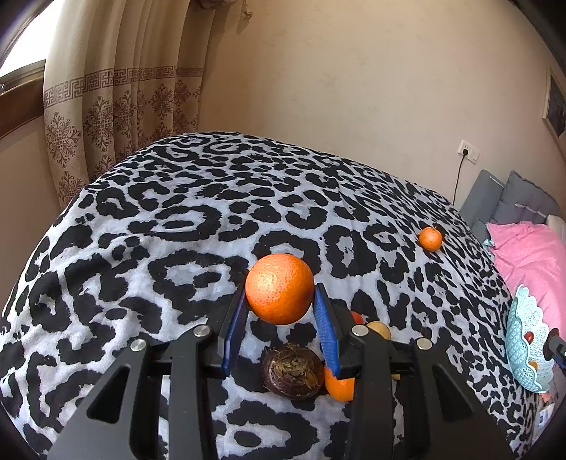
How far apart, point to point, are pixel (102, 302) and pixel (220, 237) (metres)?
Estimated: 0.131 metres.

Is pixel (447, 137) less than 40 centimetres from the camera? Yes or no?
No.

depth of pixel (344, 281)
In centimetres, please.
It's roughly 20.9 centimetres from the lens.

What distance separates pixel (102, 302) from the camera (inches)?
Maybe 5.0 inches.

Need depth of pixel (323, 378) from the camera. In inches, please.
4.7 inches, roughly.

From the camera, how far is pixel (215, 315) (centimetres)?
It's 8.7 centimetres away.

